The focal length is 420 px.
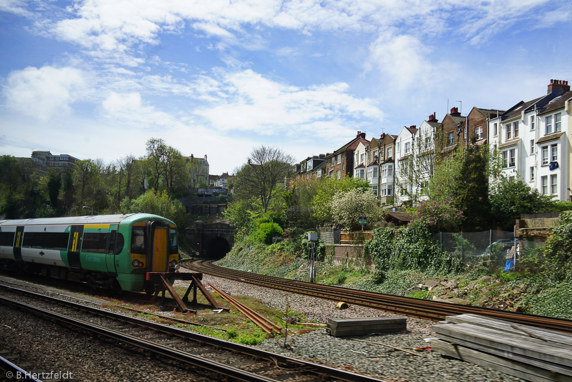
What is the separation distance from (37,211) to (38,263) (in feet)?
180

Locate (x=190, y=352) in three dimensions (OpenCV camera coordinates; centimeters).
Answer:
(-184, 311, 820)

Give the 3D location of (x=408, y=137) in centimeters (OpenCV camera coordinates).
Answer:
(1438, -625, 5003)

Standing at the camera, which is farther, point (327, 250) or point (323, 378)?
point (327, 250)

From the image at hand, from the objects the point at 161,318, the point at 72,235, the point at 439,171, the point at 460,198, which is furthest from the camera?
the point at 439,171

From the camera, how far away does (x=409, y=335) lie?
10484mm

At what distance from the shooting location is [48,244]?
769 inches

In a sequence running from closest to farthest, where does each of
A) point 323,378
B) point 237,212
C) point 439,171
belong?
point 323,378
point 439,171
point 237,212

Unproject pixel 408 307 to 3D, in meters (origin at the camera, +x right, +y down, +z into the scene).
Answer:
(4.00, 3.80, 13.91)

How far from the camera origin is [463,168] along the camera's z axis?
26312 mm

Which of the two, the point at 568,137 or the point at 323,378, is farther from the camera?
the point at 568,137

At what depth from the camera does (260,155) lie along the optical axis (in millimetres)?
53938

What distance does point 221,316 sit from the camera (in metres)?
12.0

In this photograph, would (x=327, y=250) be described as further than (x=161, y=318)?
Yes

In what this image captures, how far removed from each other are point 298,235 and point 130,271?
76.3ft

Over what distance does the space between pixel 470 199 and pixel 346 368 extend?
20.7 meters

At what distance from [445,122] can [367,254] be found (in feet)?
80.6

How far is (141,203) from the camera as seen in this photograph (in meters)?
63.5

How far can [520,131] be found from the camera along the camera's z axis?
123 feet

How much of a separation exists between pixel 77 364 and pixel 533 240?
62.9 feet

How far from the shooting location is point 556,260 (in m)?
16.0

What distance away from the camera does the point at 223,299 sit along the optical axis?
15.6m

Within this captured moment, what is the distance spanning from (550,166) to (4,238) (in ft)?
127
